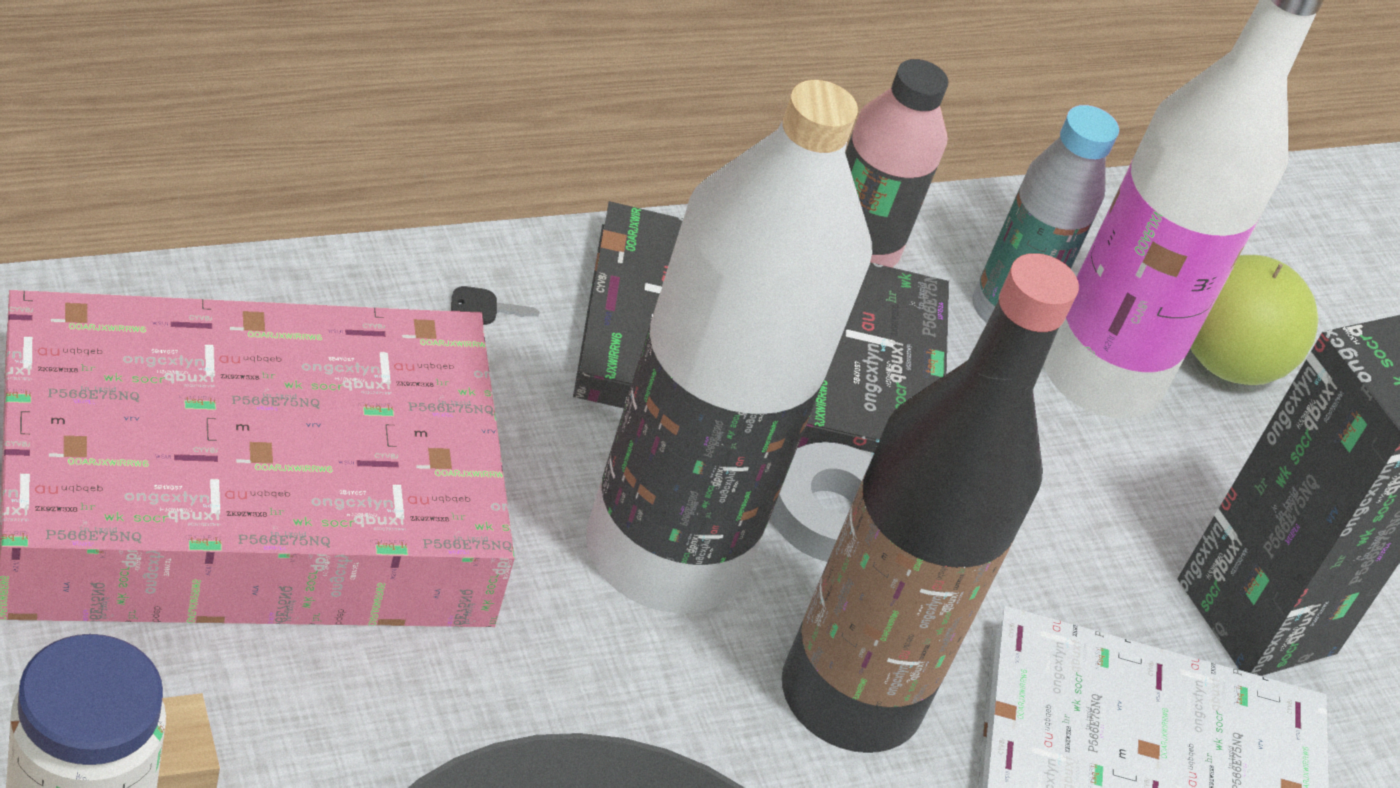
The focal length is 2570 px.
Q1. When you look at this photo, can you tell me which of the two, the bottle at (x=898, y=155) or the jar at (x=87, y=717), is positioned farther away from the camera that took it? Answer in a sentence.
A1. Looking at the bottle at (x=898, y=155) and the jar at (x=87, y=717), the one further back is the bottle.

Q2. Say the depth of the surface at (x=144, y=555). I need it in centimeters. Round it. Answer in a sentence.
A2. The distance from the camera to the surface at (x=144, y=555) is 120 centimetres.

Q3. How far does the camera sit from the surface at (x=1274, y=776) (centimeters)? Round it. Answer in a sentence.
A3. As far as I can tell, the surface at (x=1274, y=776) is 131 centimetres from the camera.

Q4. How much farther from the camera is the surface at (x=542, y=194) than the key at (x=485, y=304) (centimeters)? Round it. Answer in a sentence.
A4. Subtracting the depth of the key at (x=485, y=304) from that of the surface at (x=542, y=194) gives 107 centimetres.

Q5. What's farther from the viewpoint: the surface at (x=1271, y=48) or the surface at (x=14, y=200)? Answer in a sentence.
A5. Between the surface at (x=1271, y=48) and the surface at (x=14, y=200), the greater distance from the camera belongs to the surface at (x=14, y=200).

